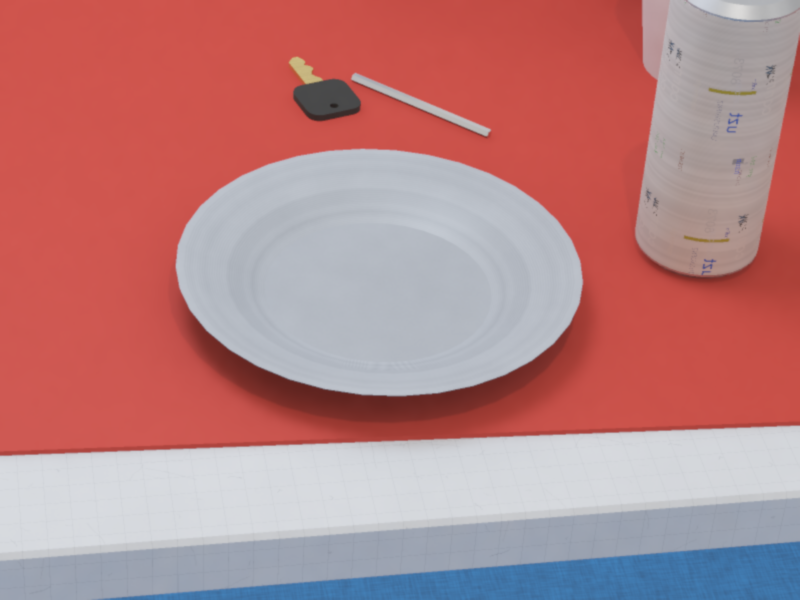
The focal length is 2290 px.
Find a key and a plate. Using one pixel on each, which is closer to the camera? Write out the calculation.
Key: pixel (322, 94), depth ≈ 106.1 cm
Plate: pixel (379, 272), depth ≈ 95.5 cm
Depths: 95.5 < 106.1
Closer: plate
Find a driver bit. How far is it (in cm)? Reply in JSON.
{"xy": [421, 105], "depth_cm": 105.9}
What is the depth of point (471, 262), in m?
0.96
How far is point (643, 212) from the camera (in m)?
0.97
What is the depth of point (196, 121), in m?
1.04
